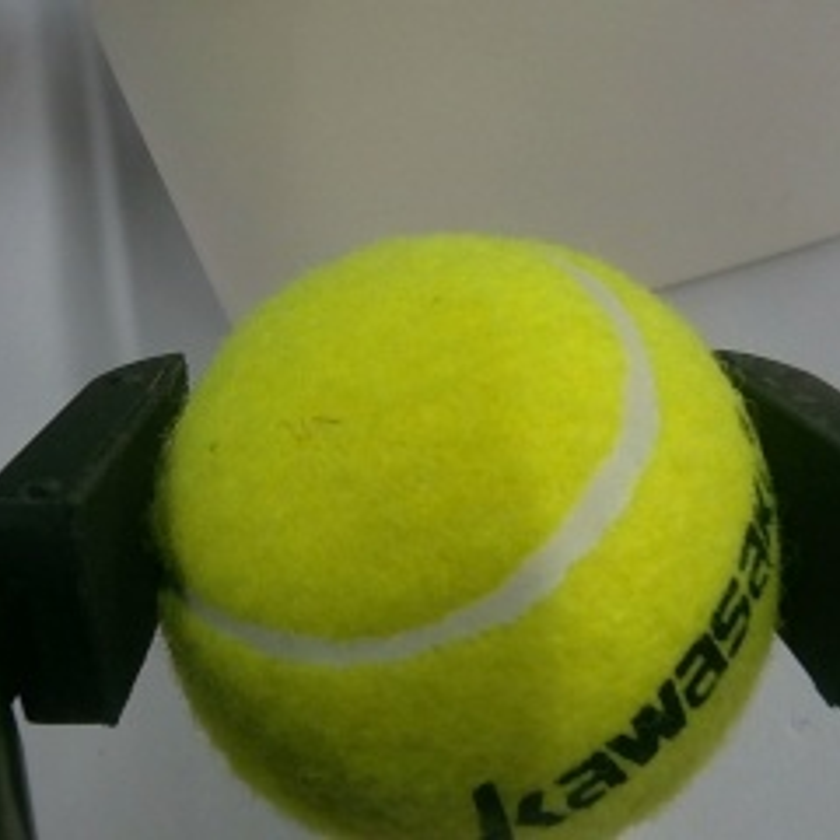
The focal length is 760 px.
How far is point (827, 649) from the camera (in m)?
0.08
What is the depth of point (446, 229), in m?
0.18
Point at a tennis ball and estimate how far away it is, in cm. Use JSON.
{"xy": [467, 519], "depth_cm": 6.7}
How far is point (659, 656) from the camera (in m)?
0.07
